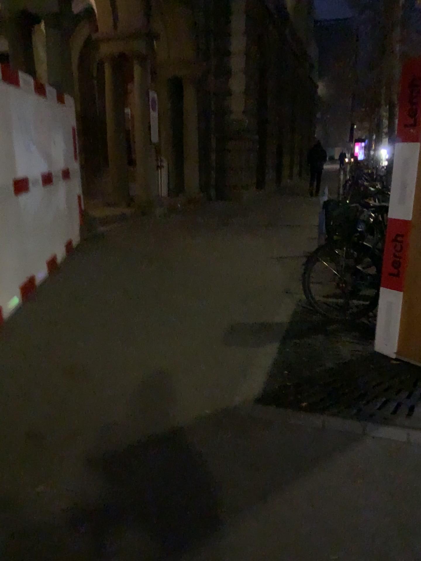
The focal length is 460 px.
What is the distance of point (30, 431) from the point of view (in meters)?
2.44

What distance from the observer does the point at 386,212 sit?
3.25 metres

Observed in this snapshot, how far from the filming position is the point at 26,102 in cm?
458

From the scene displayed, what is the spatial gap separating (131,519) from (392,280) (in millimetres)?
2294

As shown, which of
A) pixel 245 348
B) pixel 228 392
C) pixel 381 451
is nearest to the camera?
pixel 381 451

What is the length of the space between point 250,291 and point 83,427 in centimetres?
266

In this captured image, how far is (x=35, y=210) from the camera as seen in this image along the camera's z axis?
4.75 metres

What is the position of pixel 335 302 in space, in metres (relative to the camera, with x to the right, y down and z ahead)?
(1.07, 0.24, 3.96)

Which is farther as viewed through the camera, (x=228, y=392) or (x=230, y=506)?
(x=228, y=392)

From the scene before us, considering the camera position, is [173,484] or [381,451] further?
[381,451]

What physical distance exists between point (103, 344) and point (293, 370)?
1.43 m

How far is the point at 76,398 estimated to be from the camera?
2760 millimetres

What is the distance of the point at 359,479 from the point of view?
2072mm

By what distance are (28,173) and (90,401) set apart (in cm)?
277

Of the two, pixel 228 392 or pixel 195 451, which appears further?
pixel 228 392

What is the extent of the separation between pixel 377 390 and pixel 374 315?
74 cm

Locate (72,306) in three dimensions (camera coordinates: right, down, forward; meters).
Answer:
(-1.27, 0.30, 4.29)

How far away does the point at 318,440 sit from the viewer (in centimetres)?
238

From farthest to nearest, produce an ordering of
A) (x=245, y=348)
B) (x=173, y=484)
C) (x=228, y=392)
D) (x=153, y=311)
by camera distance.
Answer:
(x=153, y=311) > (x=245, y=348) > (x=228, y=392) > (x=173, y=484)

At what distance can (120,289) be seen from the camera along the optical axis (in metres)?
4.80

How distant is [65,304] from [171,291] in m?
1.05

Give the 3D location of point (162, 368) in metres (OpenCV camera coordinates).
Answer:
(-0.32, 0.64, 3.15)

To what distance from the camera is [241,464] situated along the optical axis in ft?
7.18
